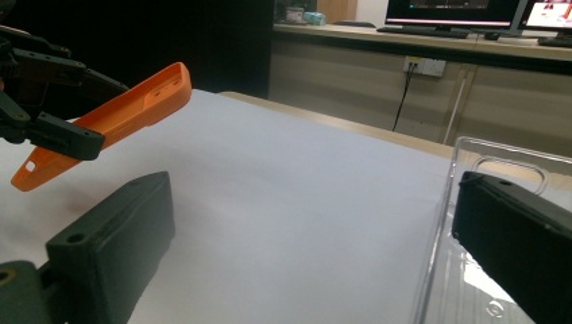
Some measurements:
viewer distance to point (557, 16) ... 50.8 inches
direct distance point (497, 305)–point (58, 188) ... 16.0 inches
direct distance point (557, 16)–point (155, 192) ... 72.8 inches
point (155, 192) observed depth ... 3.1 inches
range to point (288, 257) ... 9.3 inches
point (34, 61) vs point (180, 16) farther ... point (180, 16)
